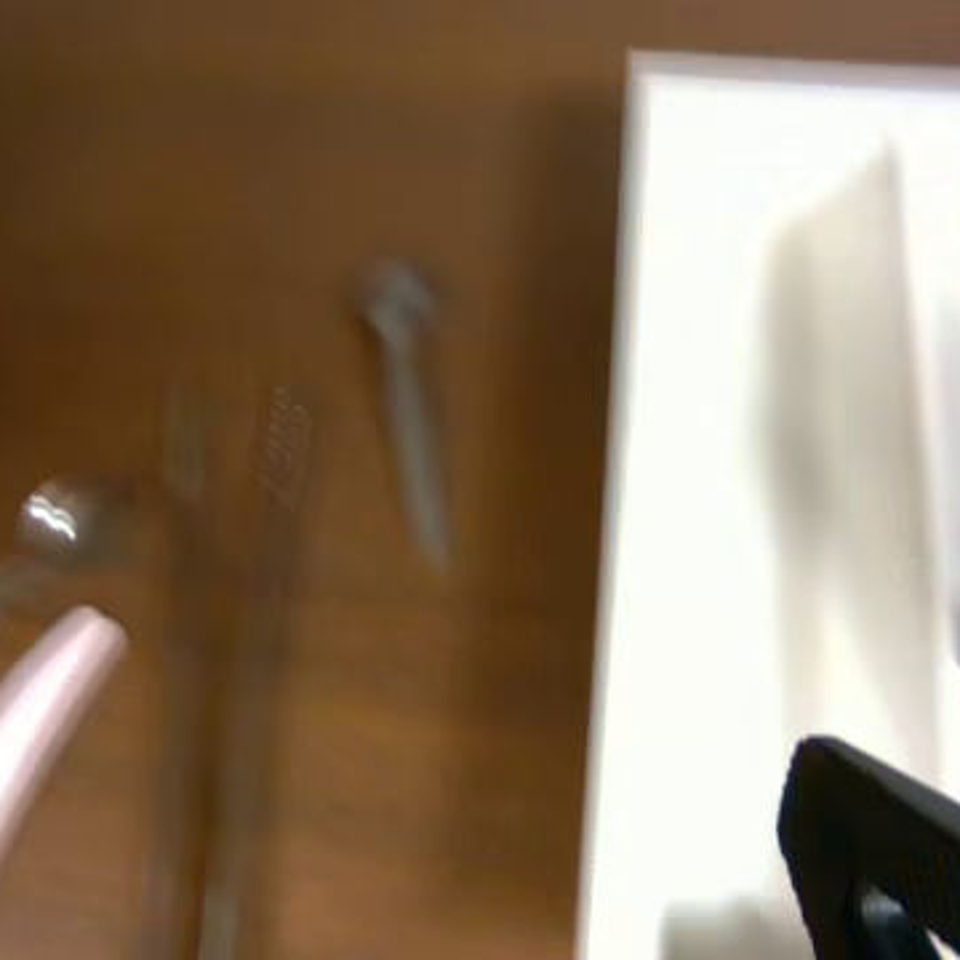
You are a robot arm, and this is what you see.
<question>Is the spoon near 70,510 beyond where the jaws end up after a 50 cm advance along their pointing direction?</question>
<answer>No</answer>
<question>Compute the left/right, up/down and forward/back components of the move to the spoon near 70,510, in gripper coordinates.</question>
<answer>11.6 cm to the left, 8.0 cm down and 21.5 cm forward</answer>
